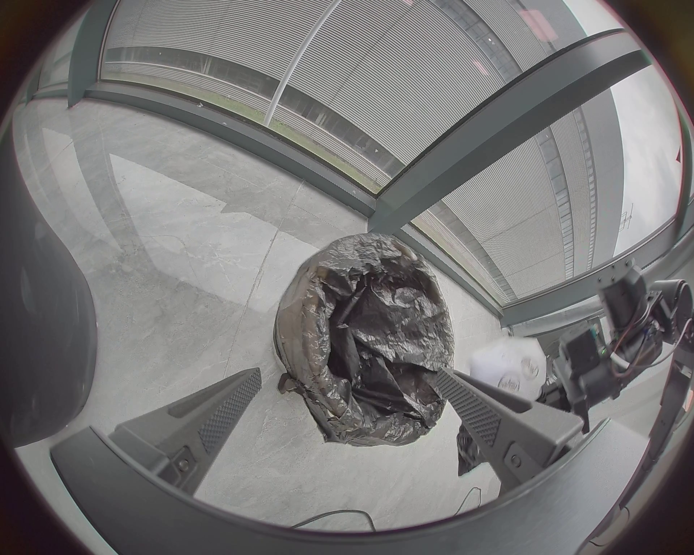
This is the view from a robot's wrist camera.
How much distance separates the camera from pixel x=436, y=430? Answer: Pixel x=436, y=430 appears at a camera distance of 483 millimetres.
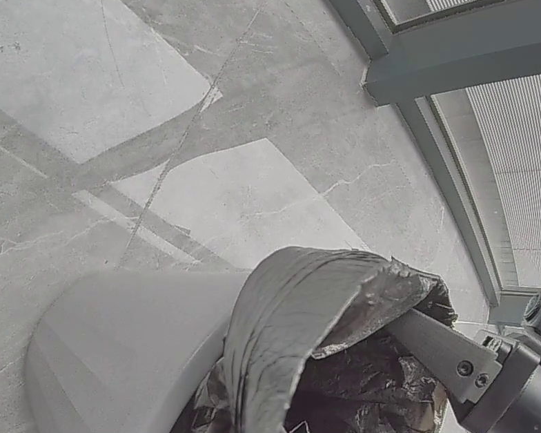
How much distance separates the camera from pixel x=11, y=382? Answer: Pixel x=11, y=382 appears at a camera distance of 241 millimetres.
